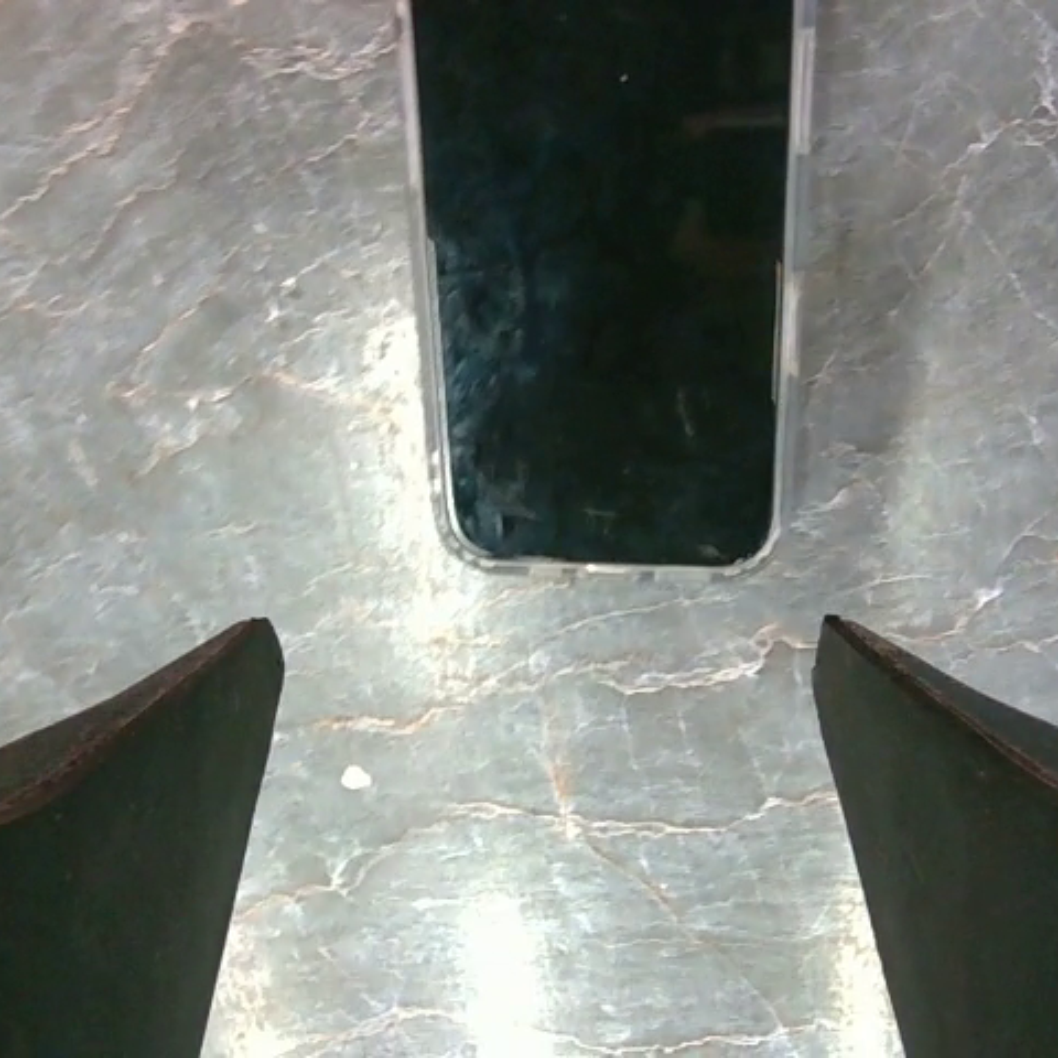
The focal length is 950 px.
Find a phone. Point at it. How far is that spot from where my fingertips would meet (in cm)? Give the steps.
Where the fingertips would meet: at (545, 643), depth: about 14.9 cm
Phone: at (605, 111), depth: about 17.6 cm
Forward = object depth - fingertip depth = 17.6 - 14.9 = 2.7 cm
Right of the fingertips: about 1.1 cm
Down from the fingertips: about -9.6 cm
Straight-line distance = sqrt(forward^2 + right^2 + down^2) = sqrt(2.7^2 + 1.1^2 + (-9.6)^2) = 10.0 cm
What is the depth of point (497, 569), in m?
0.219
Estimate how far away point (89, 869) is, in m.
0.089
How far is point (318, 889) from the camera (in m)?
0.259
